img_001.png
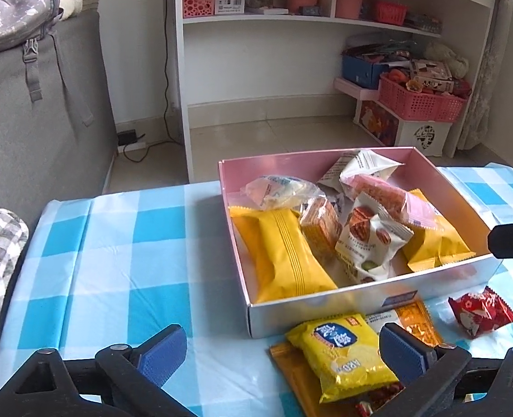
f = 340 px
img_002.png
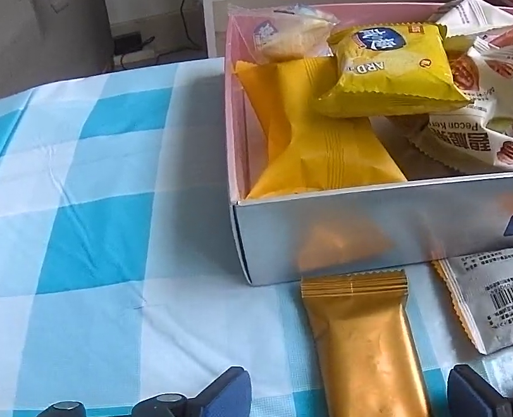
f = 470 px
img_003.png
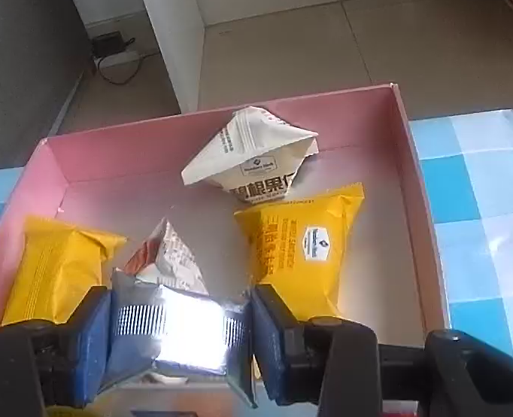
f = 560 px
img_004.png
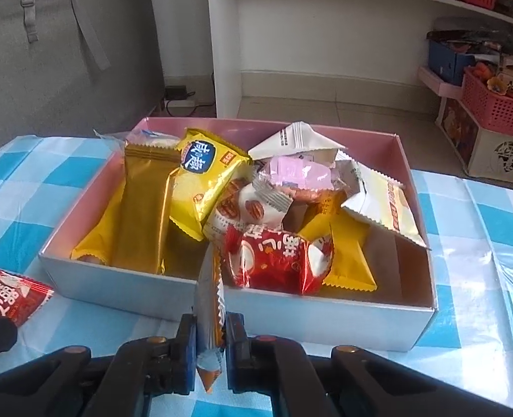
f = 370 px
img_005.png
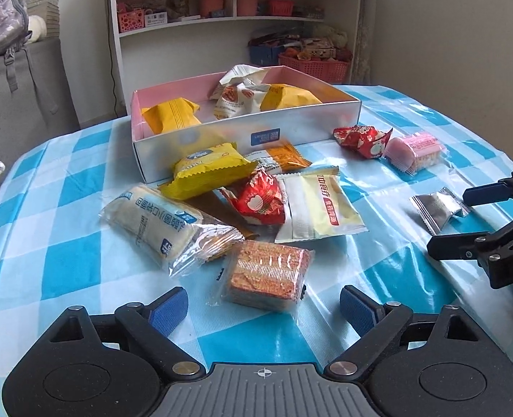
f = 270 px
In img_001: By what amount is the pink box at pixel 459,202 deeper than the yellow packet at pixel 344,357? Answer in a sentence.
The pink box at pixel 459,202 sits 134 millimeters further back.
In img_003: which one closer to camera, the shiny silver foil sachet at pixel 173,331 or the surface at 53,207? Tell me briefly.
The shiny silver foil sachet at pixel 173,331, I think.
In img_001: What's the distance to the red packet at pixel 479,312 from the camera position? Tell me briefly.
Around 215 millimeters.
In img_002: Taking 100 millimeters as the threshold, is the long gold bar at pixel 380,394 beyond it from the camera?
yes
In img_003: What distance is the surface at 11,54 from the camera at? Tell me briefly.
Estimated at 834 millimeters.
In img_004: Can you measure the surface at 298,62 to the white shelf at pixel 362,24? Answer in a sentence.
It's about 261 millimeters.
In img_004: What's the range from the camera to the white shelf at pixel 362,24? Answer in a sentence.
It's 1065 millimeters away.
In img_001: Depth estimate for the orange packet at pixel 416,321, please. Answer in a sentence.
The depth is 241 millimeters.
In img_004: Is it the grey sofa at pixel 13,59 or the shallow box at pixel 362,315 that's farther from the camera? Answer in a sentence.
The grey sofa is the farther one.
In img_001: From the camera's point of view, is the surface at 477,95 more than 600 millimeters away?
yes
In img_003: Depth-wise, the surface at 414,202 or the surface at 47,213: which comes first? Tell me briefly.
The surface at 414,202, I think.
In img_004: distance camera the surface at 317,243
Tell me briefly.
209 millimeters.
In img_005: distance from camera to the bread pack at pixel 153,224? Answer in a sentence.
Its depth is about 170 millimeters.
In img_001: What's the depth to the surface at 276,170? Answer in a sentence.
Its depth is about 381 millimeters.
